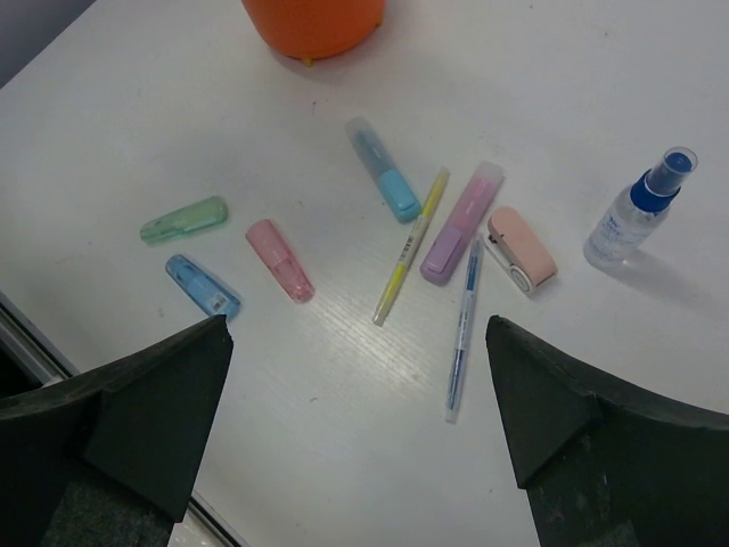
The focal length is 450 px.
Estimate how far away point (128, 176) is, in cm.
46.1
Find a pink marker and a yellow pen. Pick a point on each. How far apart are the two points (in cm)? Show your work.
Pink marker: at (439, 264), depth ≈ 36.1 cm
Yellow pen: at (391, 291), depth ≈ 37.1 cm
Gap across the image ≈ 4.4 cm
Depth gap = 37.1 - 36.1 = 1.0 cm
Straight-line distance = √(gap across the image² + depth gap²) = √(4.4² + 1.0²) = 4.5 cm
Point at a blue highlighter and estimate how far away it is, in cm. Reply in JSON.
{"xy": [393, 187], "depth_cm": 39.2}
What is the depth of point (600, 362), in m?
0.33
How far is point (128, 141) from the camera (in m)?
0.48
